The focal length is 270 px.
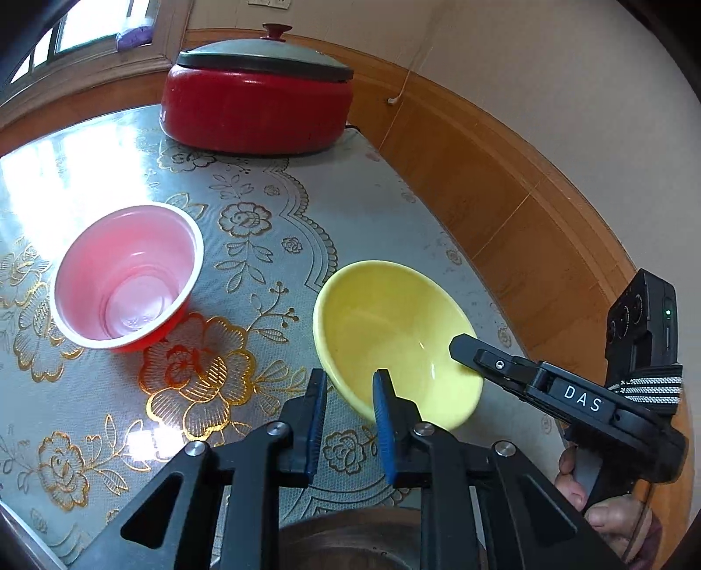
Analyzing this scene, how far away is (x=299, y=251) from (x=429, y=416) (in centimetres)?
18.5

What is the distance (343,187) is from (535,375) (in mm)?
326

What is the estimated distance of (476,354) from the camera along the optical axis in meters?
0.155

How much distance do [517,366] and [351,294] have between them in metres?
0.116

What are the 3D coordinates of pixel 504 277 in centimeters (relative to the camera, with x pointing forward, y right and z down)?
(93.7, 61.8, -11.4)

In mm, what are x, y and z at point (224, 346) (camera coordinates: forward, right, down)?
(178, -89, 29)

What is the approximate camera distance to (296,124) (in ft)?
0.985

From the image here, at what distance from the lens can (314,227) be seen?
0.915 feet

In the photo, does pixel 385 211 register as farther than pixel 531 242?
No

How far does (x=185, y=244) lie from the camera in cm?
15.6

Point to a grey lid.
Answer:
(252, 54)

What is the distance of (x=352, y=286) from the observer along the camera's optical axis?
7.17 inches

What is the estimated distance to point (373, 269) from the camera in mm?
186

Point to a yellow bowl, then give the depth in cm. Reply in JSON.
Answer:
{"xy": [394, 338], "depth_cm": 19.8}

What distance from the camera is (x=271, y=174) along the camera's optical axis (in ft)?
1.021

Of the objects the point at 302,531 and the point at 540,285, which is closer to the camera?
the point at 302,531

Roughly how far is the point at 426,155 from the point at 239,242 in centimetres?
122.6

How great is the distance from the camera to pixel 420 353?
196 mm

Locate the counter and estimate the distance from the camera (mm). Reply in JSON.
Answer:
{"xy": [386, 193], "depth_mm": 378}

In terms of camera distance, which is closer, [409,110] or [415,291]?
[415,291]
